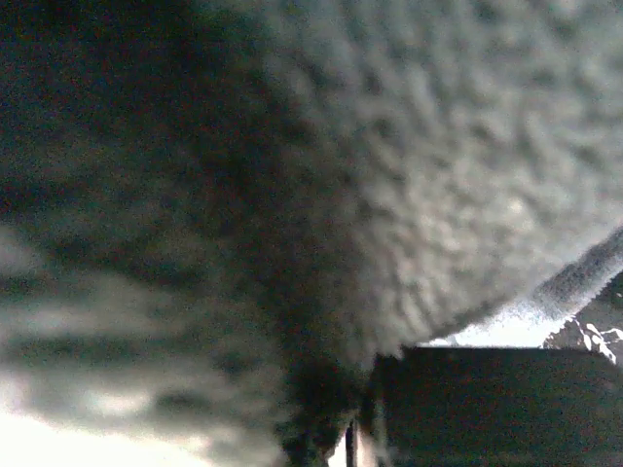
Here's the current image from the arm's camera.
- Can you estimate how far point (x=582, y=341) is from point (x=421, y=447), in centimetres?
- They're about 14.5 centimetres apart.
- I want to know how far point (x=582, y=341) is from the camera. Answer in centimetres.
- Somewhere near 14.1 centimetres.
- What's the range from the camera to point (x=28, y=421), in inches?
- About 1.1 inches from the camera.
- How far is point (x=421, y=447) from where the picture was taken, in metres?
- Its depth is about 0.029 metres.
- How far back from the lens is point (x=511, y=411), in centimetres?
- Approximately 3.0 centimetres.
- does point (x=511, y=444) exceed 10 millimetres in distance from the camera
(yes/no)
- yes
